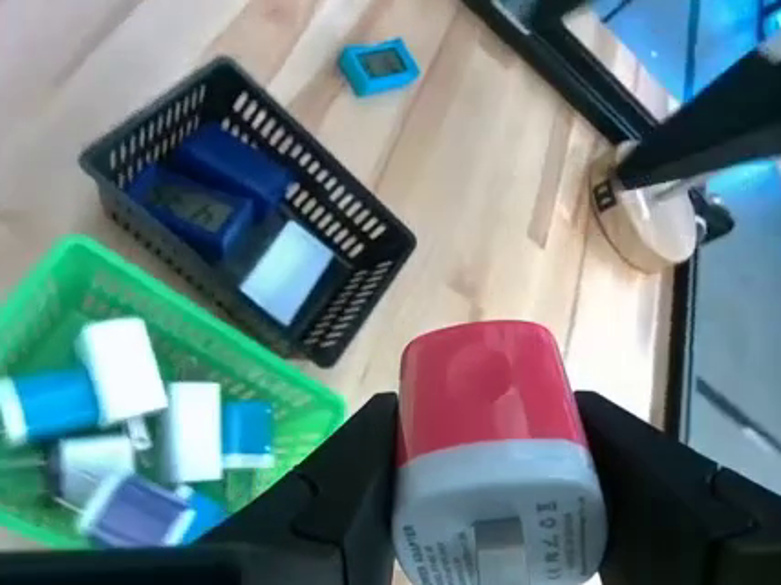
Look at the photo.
If each half of the frame held a separate inventory, which half's inventory, right or left, would contain the white block at (114, 348)?
Answer: left
With col = int(2 * x / width), which index would the white block at (114, 348) get, column 1 or column 0?
Answer: column 0
Would cropping away the left half of this picture keep the part of the green basket at (83, 286) in view?
Answer: no
